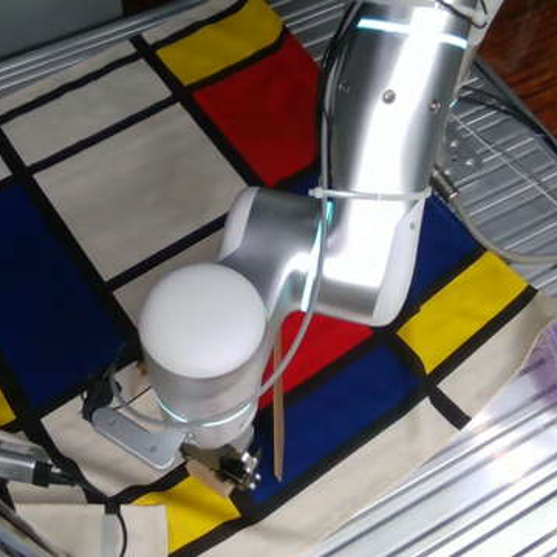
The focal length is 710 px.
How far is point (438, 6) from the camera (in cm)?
52.5
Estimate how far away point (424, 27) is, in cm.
52.7
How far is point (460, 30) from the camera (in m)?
0.540
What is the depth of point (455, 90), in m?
1.053
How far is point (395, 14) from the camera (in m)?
0.528
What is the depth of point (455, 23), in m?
0.534
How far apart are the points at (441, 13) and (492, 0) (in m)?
0.417
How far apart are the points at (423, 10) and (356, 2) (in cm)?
5.4
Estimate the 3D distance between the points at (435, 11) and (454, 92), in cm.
56.1
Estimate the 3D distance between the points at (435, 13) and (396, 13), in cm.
2.8
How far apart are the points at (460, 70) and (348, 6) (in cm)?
50.8
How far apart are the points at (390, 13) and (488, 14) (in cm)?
44.7
